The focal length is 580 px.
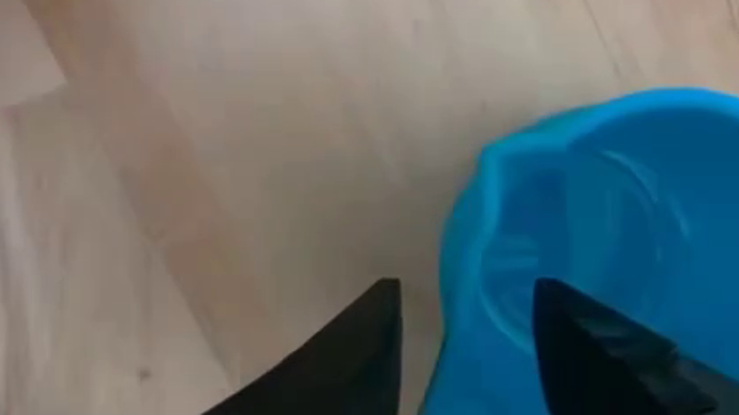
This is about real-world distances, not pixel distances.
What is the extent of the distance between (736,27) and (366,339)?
0.115 metres

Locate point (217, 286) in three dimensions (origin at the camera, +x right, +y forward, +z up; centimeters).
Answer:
(-3.2, 12.5, -1.7)

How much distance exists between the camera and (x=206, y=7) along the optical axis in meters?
0.117

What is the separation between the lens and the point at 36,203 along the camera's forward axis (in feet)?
0.395

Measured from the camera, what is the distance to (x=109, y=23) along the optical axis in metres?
0.116

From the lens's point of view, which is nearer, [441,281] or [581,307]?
[581,307]

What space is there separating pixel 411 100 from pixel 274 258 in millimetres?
45

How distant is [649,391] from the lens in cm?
6.2

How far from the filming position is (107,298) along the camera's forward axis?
0.124m

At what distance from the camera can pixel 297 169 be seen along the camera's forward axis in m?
0.123

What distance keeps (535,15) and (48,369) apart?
12.7 centimetres

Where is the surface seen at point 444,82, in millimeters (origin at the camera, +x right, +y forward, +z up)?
(16, 122, 27)

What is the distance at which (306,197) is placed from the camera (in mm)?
124

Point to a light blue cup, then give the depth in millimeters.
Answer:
(691, 233), 108 millimeters

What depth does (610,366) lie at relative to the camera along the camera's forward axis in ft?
0.232

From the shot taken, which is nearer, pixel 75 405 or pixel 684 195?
pixel 684 195

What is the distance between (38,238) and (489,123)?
9.6 centimetres

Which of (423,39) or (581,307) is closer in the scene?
(581,307)
